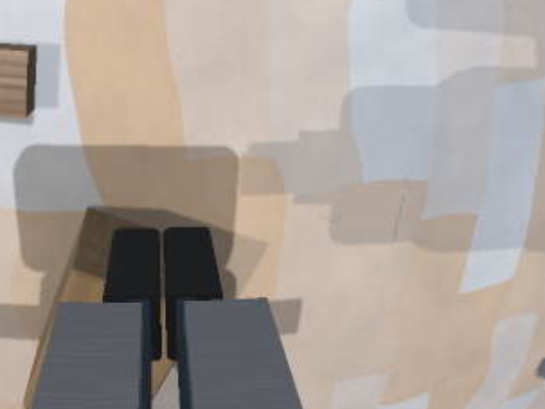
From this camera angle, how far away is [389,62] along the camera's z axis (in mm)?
172

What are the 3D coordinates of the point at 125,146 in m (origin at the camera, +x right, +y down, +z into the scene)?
(-0.050, -0.019, 0.163)

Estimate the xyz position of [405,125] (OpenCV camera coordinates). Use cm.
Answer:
(5.1, -2.8, 18.5)

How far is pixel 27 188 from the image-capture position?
161 mm

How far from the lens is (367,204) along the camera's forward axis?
0.196 meters

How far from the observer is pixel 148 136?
0.536 feet

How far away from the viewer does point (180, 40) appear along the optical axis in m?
0.152

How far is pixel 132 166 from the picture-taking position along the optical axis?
0.167 metres

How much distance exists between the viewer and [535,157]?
0.209 m

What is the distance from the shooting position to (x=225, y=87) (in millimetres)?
162

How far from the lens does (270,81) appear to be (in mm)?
165

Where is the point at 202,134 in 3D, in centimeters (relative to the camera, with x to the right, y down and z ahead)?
(-2.4, -2.4, 16.8)
